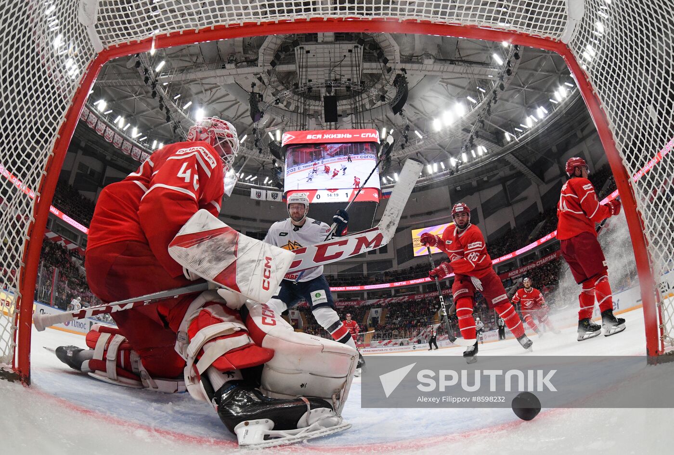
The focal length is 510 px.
| the hockey stick near column 115, row 305–the hockey skate near column 274, row 416 distance | 2 ft. |
| the red goal frame near column 328, row 27 - width | 6 ft. |
